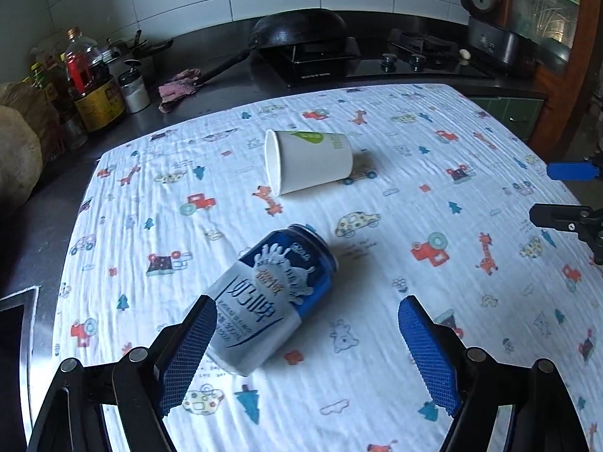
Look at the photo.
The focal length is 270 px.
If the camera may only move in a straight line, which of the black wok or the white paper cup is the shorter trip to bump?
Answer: the white paper cup
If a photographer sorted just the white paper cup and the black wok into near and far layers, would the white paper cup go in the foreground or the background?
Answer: the foreground
